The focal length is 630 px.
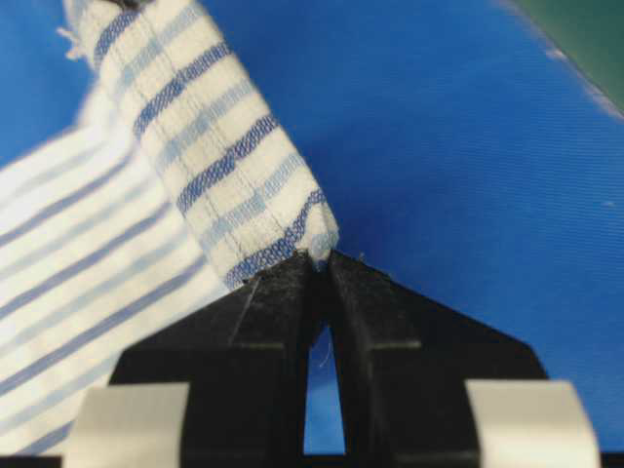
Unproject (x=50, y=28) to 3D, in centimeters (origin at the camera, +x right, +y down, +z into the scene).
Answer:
(-11.4, -9.4, 27.9)

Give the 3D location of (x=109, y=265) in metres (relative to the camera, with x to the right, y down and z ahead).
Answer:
(-0.078, 0.009, 0.248)

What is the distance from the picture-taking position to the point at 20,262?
0.25 m

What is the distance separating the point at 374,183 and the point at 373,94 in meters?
0.04

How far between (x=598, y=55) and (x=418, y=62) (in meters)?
0.07

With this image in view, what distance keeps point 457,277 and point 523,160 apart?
0.180 ft

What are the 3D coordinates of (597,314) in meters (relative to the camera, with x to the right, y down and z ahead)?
(0.106, 0.026, 0.233)

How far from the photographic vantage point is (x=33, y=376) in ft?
0.78

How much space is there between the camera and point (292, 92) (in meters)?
0.26

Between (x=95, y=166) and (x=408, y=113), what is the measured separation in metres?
0.13

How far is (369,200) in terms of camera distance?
249mm

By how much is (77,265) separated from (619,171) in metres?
0.21

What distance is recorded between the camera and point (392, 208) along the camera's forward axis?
24.8cm

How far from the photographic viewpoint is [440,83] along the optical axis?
0.26 meters

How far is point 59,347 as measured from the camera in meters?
0.24

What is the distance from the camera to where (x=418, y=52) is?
0.27 meters

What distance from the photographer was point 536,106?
0.26 metres

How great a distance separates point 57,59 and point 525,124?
199mm
